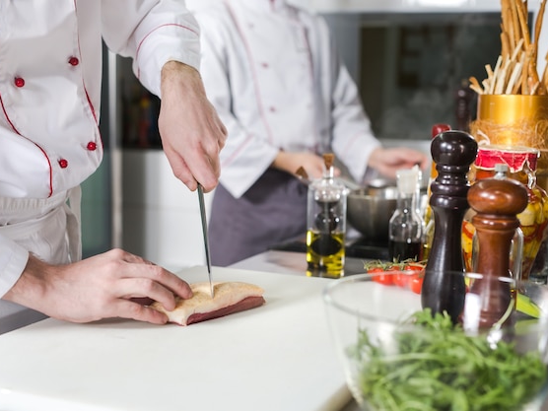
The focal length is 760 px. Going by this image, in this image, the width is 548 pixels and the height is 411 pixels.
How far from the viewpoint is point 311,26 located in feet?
7.80

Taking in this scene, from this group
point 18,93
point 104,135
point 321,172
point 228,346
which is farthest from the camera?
point 104,135

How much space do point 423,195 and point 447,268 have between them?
2.18 ft

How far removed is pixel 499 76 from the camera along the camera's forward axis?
45.5 inches

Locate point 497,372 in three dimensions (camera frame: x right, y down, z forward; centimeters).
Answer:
(15, 11, 50)

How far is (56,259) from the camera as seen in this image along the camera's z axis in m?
1.12

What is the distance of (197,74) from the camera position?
112cm

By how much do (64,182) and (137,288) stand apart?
25 centimetres

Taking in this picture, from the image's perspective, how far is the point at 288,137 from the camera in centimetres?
228

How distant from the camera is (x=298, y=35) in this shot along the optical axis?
2.34m

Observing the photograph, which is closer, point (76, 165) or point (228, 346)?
point (228, 346)

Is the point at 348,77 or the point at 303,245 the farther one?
the point at 348,77

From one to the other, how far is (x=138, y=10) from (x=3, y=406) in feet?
2.38

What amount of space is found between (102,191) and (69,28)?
2.06 m

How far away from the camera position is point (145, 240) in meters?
3.17

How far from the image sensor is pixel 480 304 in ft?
2.19

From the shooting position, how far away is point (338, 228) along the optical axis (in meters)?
1.26

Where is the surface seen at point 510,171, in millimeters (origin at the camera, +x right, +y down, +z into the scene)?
(303, -43, 974)

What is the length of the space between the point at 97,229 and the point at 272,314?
2272mm

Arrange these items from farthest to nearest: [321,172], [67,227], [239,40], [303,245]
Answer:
[239,40]
[321,172]
[303,245]
[67,227]

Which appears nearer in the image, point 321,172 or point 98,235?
point 321,172

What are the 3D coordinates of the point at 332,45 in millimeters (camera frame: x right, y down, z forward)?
(187, -508, 2419)

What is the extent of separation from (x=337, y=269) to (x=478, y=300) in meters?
0.57
